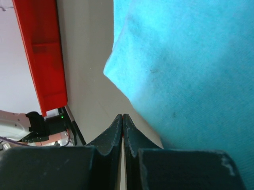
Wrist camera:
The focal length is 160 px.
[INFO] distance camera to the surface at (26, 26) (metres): 0.314
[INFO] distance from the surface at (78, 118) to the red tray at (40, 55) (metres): 0.179
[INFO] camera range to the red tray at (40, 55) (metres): 0.360
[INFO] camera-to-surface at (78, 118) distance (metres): 0.413
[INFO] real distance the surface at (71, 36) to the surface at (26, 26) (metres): 0.106
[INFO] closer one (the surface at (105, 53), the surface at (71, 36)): surface at (105, 53)
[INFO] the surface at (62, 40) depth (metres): 0.367
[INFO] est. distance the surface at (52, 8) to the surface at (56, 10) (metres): 0.008
